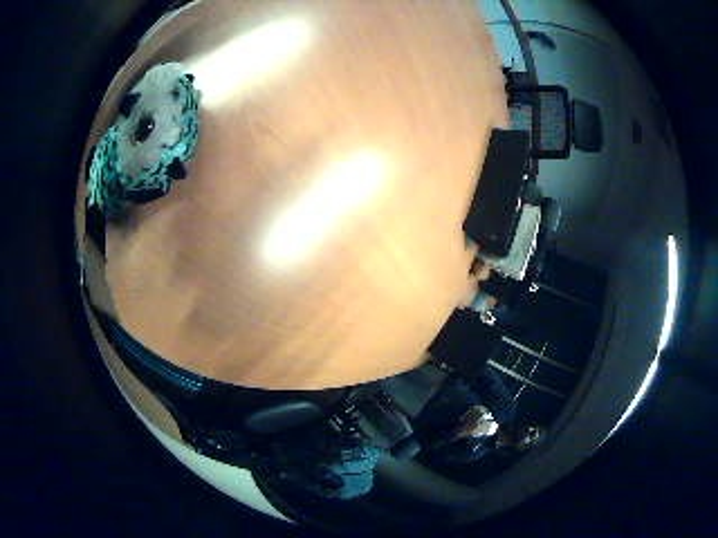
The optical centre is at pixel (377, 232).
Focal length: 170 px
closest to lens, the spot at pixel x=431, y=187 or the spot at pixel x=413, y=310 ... spot at pixel x=431, y=187
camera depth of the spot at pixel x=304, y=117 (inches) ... 5.4
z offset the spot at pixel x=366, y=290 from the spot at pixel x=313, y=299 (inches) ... 2.6
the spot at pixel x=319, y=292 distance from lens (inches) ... 8.3
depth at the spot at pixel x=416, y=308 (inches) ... 17.1
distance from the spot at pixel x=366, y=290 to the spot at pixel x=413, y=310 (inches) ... 9.1
